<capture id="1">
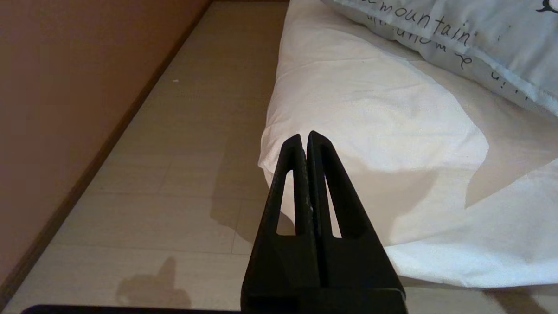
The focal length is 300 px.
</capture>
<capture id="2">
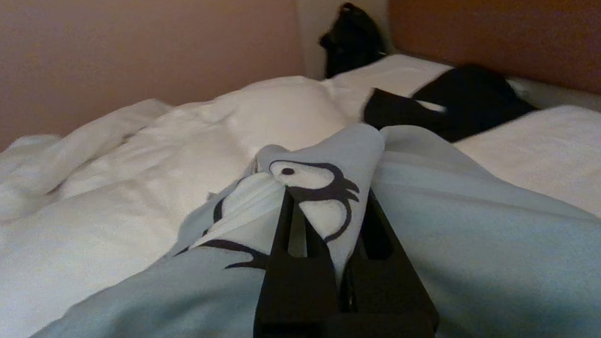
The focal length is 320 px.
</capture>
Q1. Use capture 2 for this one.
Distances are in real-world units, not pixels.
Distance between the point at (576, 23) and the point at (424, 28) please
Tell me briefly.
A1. It comes to 58.5 cm.

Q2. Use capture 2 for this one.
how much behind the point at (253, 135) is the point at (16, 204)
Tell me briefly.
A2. I'd say 13.5 cm.

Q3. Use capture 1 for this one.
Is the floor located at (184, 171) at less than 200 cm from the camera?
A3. yep

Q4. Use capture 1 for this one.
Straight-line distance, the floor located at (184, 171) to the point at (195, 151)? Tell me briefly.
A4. I get 9.8 cm.

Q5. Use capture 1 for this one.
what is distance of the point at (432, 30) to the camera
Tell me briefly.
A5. It's about 42.7 cm away.

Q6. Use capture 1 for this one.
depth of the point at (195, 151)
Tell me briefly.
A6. 116.5 cm, roughly.

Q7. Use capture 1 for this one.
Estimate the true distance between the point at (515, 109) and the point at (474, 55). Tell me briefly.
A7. Roughly 9.8 cm.

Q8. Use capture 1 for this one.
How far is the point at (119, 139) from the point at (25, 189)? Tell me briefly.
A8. Around 41.9 cm, point to point.

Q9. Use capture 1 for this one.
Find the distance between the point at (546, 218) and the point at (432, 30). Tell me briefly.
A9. It's about 31.8 cm.

